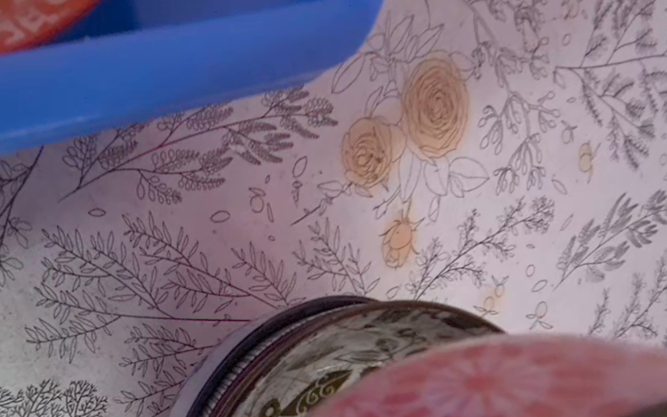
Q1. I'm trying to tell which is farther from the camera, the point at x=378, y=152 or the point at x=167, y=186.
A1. the point at x=378, y=152

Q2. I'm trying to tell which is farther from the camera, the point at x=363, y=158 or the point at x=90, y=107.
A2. the point at x=363, y=158

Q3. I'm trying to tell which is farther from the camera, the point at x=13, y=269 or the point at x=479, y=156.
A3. the point at x=479, y=156

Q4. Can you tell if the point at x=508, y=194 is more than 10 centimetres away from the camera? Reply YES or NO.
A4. YES

